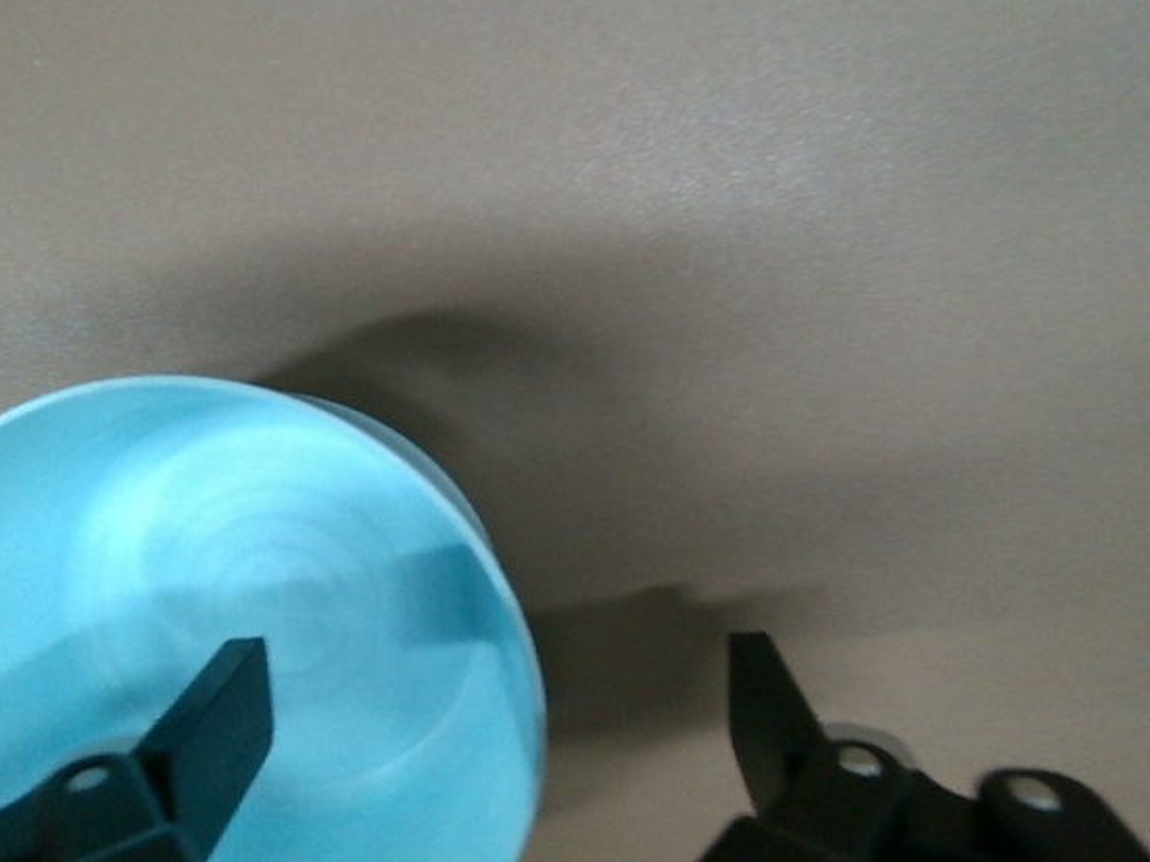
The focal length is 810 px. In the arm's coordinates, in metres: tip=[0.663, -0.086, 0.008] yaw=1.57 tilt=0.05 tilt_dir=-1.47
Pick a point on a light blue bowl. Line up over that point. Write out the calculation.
Light blue bowl: at (120, 527)
Spot straight below the gripper: (501, 658)
Error right in the image ≈ -0.083 m
Error up in the image ≈ 0.024 m
Image right, in the arm's axes = (cos(yaw), sin(yaw)) = (cos(1.57), sin(1.57)) = (0.001, 1.000)
Image up, in the arm's axes = (-sin(yaw), cos(yaw)) = (-1.000, 0.001)
Move = error right × image right + error up × image up = -0.083 × (0.001, 1.000) + 0.024 × (-1.000, 0.001) = (-0.024, -0.083) m
New position = tip + move = (0.663, -0.086) + (-0.024, -0.083) = (0.639, -0.169) m
Length of the move = √((-0.024)² + (-0.083)²) = 0.086 m
Lined up before the move (within 0.02 m)? 0.086 ≥ 0.02, so no
